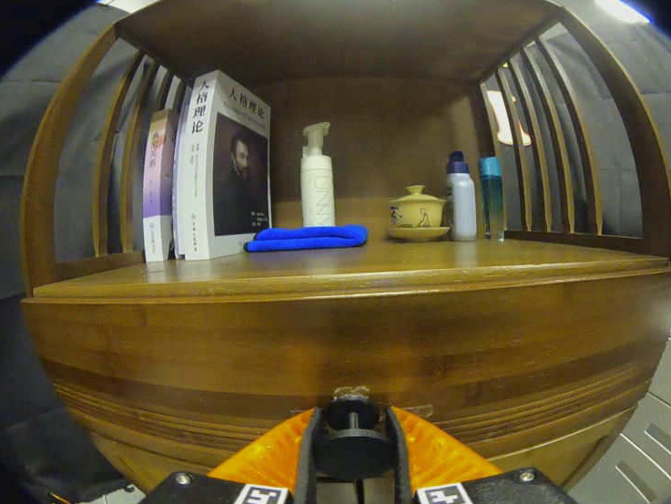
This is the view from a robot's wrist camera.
Q: How far back is the spot at (528,369) relative to the small round drawer knob near (353,449), as seen by the camera? Answer in a sentence.
A: With the small round drawer knob near (353,449) set to zero depth, the spot at (528,369) sits at 3.3 cm.
Q: In this image, is the folded blue cloth near (308,238) over 80 cm away from the camera?
A: no
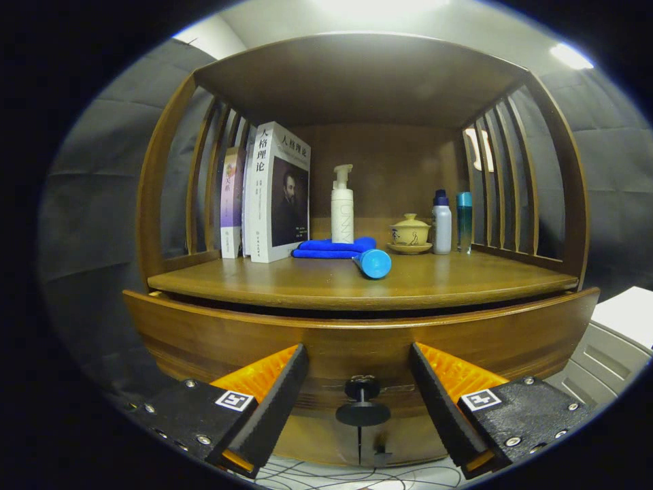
Q: In this image, is the wooden drawer near (360,341) over 8.3 cm away from the camera?
A: yes
